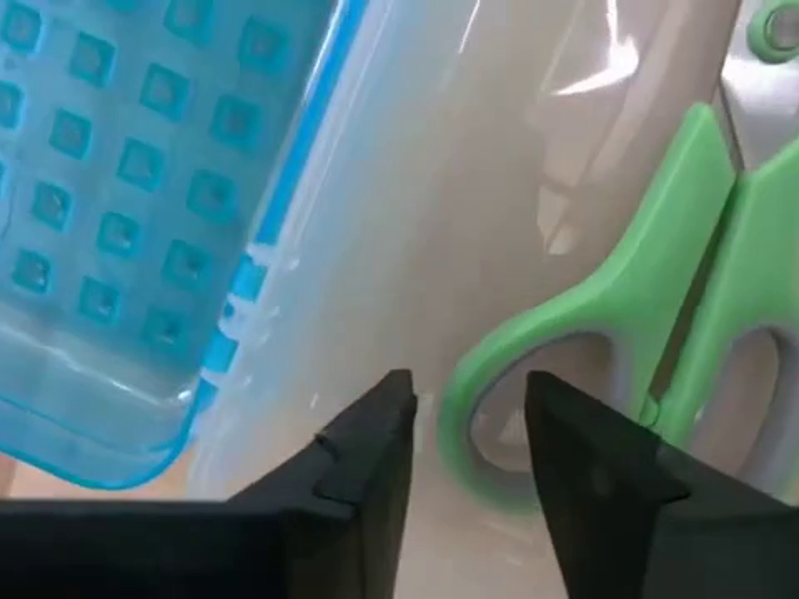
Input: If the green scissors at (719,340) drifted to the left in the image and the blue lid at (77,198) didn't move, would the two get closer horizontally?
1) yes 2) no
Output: 1) yes
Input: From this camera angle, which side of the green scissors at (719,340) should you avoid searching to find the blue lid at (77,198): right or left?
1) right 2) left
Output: 1) right
